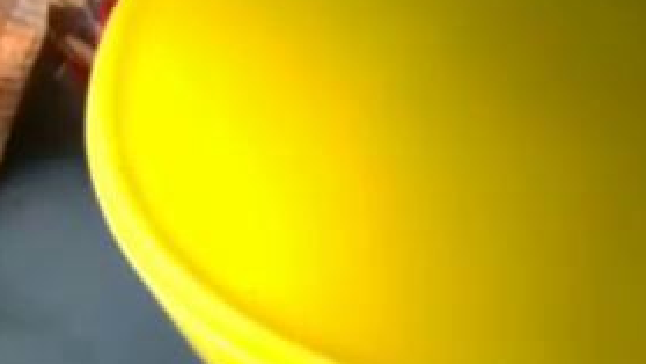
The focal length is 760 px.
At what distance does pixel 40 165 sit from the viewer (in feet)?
1.30

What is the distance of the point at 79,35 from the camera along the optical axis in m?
0.37

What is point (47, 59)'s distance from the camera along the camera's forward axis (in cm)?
38.6

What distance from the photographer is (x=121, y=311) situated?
33.1 centimetres

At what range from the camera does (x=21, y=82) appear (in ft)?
1.20

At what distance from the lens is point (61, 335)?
1.086ft
